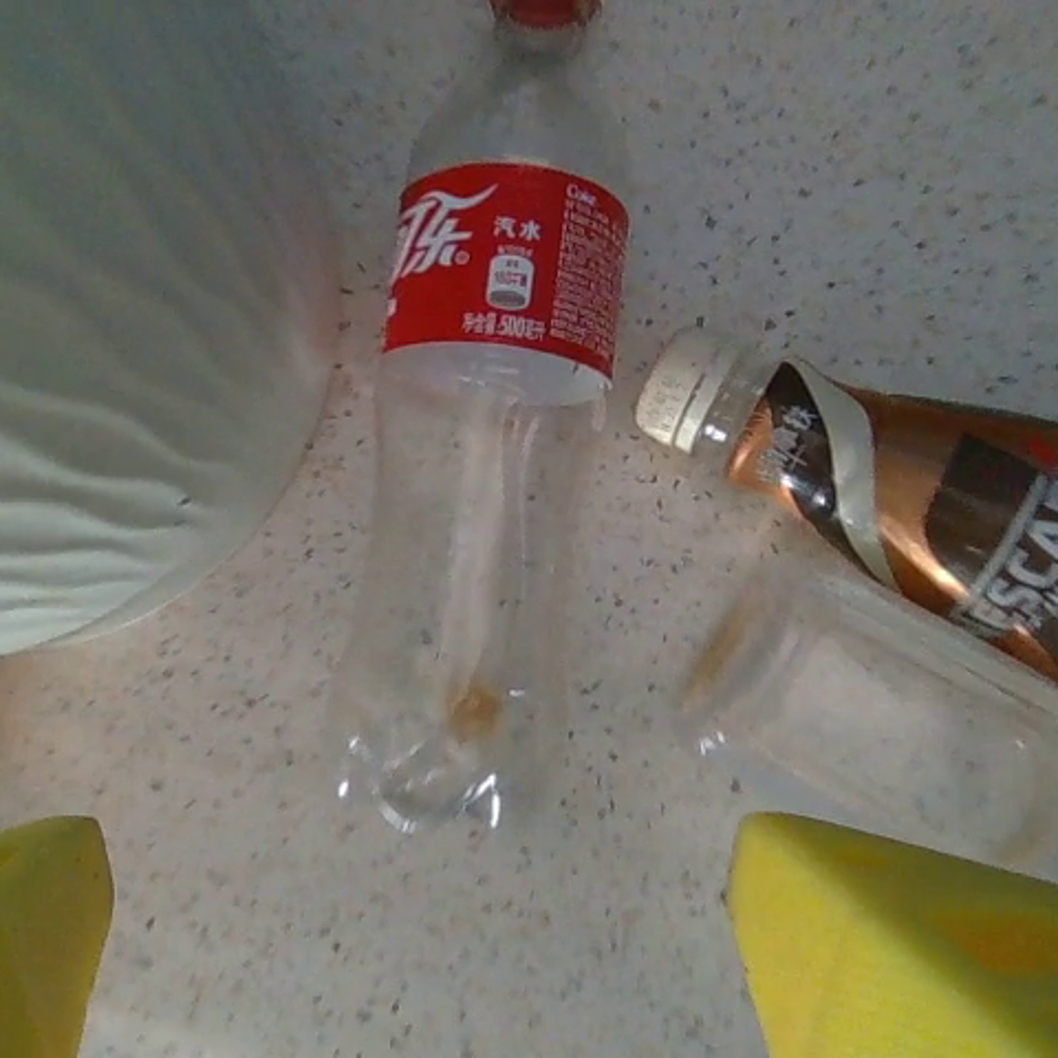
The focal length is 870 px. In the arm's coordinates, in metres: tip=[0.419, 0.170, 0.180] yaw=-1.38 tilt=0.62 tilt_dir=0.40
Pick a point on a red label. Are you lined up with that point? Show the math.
Red label: pixel (512, 252)
Going straight down, the gripper lands at: (500, 733)
Offset right in the image ~ 0.010 m
Offset up in the image ~ 0.117 m
Image right, in the arm's axes = (cos(yaw), sin(yaw)) = (cos(-1.38), sin(-1.38)) = (0.190, -0.982)
Image up, in the arm's axes = (-sin(yaw), cos(yaw)) = (0.982, 0.190)
Move = offset right * image right + offset up * image up = 0.010 * (0.190, -0.982) + 0.117 * (0.982, 0.190) = (0.117, 0.012) m
Target = tip + move = (0.419, 0.170) + (0.117, 0.012) = (0.536, 0.182) m
Length of the move = sqrt(0.117**2 + 0.012**2) = 0.118 m
Lined up (within 0.02 m)? 0.118 >= 0.02, so no
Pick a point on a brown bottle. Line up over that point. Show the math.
Brown bottle: pixel (970, 508)
Going straight down, the gripper lands at: (500, 733)
Offset right in the image ~ 0.110 m
Offset up in the image ~ 0.053 m
Image right, in the arm's axes = (cos(yaw), sin(yaw)) = (cos(-1.38), sin(-1.38)) = (0.190, -0.982)
Image up, in the arm's axes = (-sin(yaw), cos(yaw)) = (0.982, 0.190)
Move = offset right * image right + offset up * image up = 0.110 * (0.190, -0.982) + 0.053 * (0.982, 0.190) = (0.073, -0.098) m
Target = tip + move = (0.419, 0.170) + (0.073, -0.098) = (0.492, 0.072) m
Length of the move = sqrt(0.073**2 + (-0.098)**2) = 0.122 m
Lined up already (within 0.02 m)? 0.122 >= 0.02, so no
